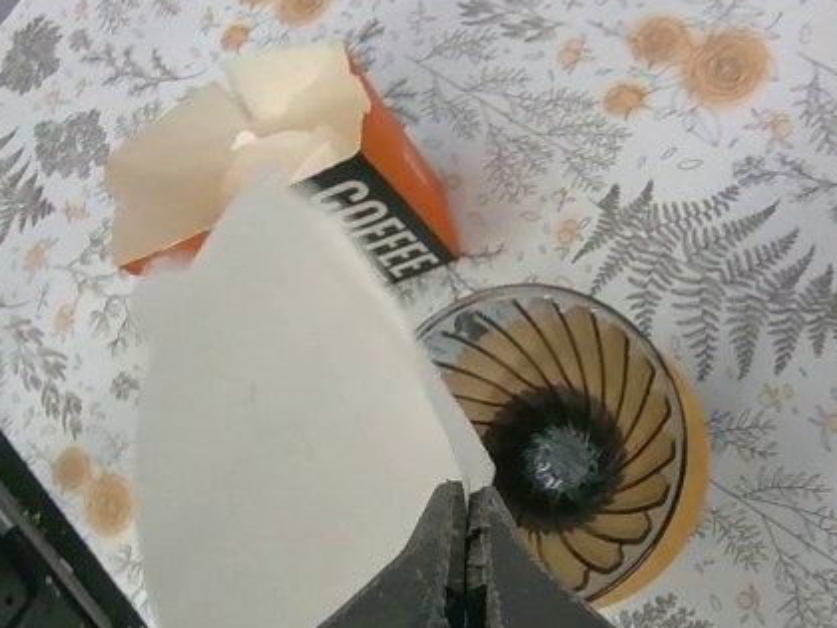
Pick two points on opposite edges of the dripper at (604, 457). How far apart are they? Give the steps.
Physical size: about 12.0 cm
Edges: (516, 286), (663, 571)
Size in the image = sqrt((663 - 516)^2 + (571 - 286)^2) = 321 px
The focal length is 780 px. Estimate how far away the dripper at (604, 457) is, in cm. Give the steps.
Depth = focal length * physical size / size in the image = 780 * 12.0 / 321 = 29.2 cm
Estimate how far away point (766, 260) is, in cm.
40.1
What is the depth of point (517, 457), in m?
0.323
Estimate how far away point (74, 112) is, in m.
0.559
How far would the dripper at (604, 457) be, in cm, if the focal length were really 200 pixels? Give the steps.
Depth = focal length * physical size / size in the image = 200 * 12.0 / 321 = 7.5 cm
